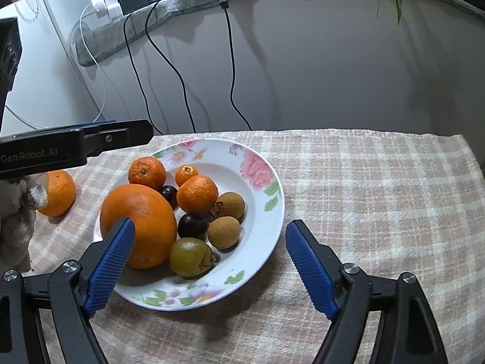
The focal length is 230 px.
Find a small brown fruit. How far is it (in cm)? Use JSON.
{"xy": [224, 230], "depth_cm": 17.1}
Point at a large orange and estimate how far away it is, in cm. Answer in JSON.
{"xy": [138, 203], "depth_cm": 16.3}
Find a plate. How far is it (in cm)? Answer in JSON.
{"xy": [236, 168], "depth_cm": 22.1}
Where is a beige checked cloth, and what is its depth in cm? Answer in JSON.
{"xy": [396, 203], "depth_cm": 15.7}
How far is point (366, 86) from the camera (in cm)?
34.2
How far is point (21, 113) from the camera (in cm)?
39.4
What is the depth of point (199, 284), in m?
0.15
